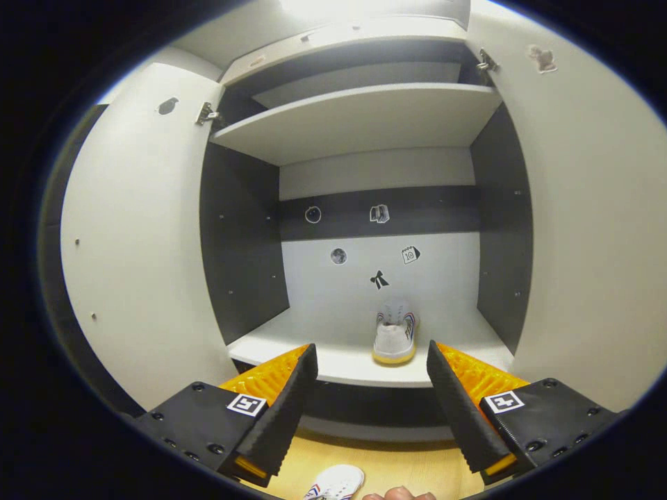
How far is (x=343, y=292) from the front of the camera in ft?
1.745

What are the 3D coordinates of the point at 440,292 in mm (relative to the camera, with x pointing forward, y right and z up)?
(454, 241, -112)

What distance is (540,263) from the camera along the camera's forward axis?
6.36 inches

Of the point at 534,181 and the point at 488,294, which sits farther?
the point at 488,294

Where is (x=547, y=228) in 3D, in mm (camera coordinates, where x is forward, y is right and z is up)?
(143, 211, 28)

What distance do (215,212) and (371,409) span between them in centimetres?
53.7

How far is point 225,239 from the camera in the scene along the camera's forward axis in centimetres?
39.3

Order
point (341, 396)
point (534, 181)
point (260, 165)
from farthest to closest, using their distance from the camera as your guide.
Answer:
point (260, 165), point (341, 396), point (534, 181)

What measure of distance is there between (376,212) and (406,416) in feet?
1.663

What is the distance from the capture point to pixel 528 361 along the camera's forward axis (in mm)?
149

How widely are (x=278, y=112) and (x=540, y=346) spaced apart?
1.657ft

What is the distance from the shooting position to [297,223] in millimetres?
557

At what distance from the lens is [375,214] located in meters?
0.489

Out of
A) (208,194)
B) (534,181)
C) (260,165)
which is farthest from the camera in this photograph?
(260,165)

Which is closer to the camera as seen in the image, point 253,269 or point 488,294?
point 488,294

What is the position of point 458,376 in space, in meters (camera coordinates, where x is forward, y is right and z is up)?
(0.083, 0.061, -0.075)

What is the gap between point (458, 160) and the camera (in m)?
0.409

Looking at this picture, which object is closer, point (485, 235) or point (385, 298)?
point (485, 235)

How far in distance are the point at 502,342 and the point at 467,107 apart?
0.445 metres

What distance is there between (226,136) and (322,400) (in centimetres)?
64.5

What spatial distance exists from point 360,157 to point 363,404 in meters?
0.639

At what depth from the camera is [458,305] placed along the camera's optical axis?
0.442m

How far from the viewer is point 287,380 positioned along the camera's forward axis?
9.7 cm
